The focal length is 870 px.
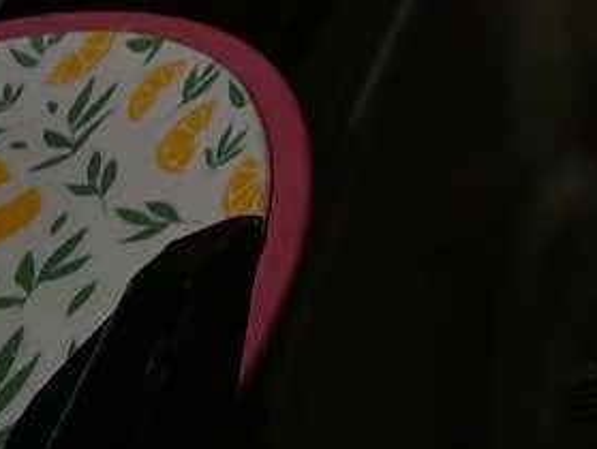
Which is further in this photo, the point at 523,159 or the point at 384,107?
the point at 523,159

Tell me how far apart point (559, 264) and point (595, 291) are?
20 mm

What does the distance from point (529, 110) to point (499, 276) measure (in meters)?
0.081

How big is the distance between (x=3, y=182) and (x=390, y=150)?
105 millimetres

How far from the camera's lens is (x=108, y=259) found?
19.9 centimetres

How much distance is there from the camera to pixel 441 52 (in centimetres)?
31.4

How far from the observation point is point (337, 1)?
0.898 feet

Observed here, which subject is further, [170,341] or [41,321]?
[41,321]

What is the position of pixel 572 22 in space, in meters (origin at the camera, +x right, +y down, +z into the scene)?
(0.121, -0.089, 0.368)

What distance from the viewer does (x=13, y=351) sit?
0.606 ft

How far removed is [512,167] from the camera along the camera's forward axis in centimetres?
37.5

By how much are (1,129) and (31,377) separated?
97mm

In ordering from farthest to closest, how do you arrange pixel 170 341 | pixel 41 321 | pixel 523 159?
pixel 523 159 → pixel 41 321 → pixel 170 341

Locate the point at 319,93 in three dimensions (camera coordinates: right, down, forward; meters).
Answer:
(0.006, -0.037, 0.243)

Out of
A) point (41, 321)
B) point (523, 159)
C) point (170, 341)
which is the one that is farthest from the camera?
point (523, 159)

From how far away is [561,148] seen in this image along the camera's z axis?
398 mm

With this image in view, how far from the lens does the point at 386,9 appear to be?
29.1cm

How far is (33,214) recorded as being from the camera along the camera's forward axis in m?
0.219

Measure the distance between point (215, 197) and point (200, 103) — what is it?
0.034m

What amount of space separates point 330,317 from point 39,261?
0.212 feet

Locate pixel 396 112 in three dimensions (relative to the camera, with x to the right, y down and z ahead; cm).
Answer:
(3.0, -3.5, 27.1)

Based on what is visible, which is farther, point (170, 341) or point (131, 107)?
point (131, 107)

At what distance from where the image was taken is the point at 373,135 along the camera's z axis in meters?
0.253
